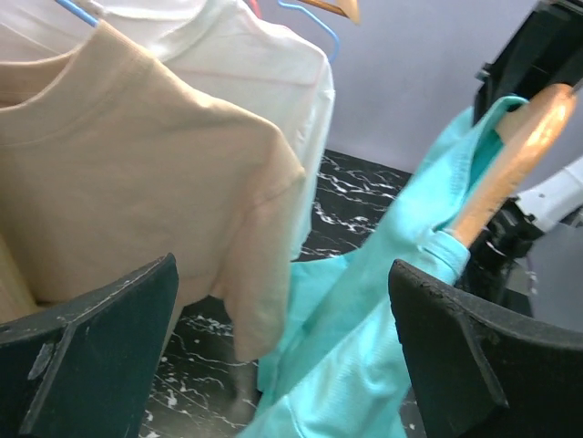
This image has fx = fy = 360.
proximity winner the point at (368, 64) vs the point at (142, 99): the point at (142, 99)
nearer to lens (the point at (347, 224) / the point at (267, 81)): the point at (267, 81)
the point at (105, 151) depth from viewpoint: 23 cm
